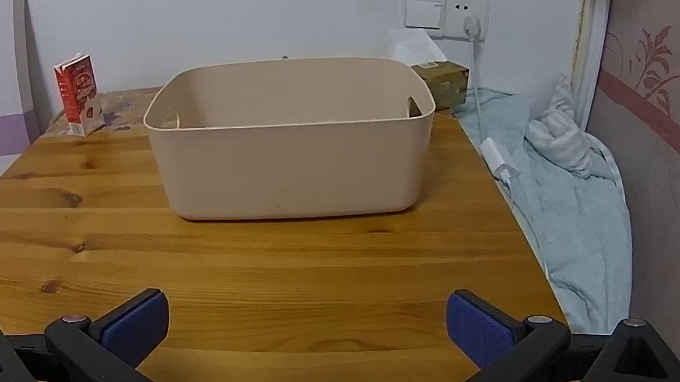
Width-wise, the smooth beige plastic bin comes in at 27 cm.
